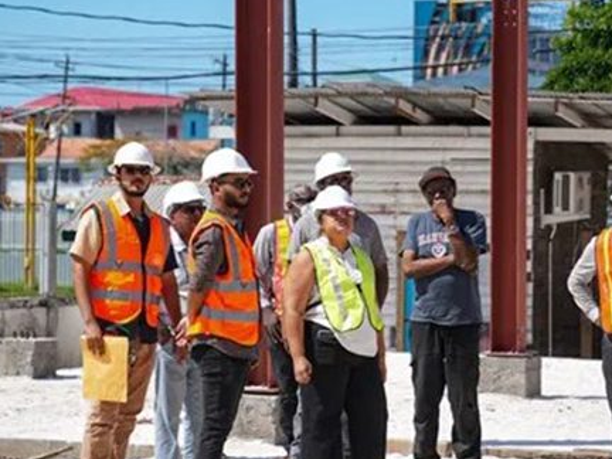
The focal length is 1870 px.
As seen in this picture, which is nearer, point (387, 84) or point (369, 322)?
point (369, 322)

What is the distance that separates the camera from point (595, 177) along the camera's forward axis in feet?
96.7

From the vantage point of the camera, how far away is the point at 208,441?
9769 mm

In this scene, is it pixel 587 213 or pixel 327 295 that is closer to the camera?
pixel 327 295

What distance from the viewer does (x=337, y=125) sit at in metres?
27.7

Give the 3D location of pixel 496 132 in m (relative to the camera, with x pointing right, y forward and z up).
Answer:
(1.89, 18.46, 0.96)

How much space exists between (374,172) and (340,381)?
17.0m

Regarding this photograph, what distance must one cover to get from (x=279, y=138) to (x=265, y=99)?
12.5 inches

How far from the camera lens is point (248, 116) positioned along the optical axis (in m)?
14.4

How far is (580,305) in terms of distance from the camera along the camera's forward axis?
1085 cm

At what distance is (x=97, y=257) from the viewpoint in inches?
398

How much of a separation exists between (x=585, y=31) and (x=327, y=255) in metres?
29.0

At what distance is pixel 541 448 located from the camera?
13.8m

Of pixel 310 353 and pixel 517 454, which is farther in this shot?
pixel 517 454

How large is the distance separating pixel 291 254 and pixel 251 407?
3.25 meters

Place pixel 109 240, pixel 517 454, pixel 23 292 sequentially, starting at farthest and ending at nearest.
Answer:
1. pixel 23 292
2. pixel 517 454
3. pixel 109 240

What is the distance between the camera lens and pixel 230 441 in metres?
14.3

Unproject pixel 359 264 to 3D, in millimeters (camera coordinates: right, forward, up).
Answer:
(299, 10488, -195)

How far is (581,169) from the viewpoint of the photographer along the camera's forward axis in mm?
28808

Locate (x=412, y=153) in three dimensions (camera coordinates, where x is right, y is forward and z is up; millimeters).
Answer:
(1556, 27137, 1103)

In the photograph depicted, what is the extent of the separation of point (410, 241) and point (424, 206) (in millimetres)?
14903

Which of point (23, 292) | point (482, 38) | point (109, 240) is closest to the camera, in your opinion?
point (109, 240)

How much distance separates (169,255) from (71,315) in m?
17.3
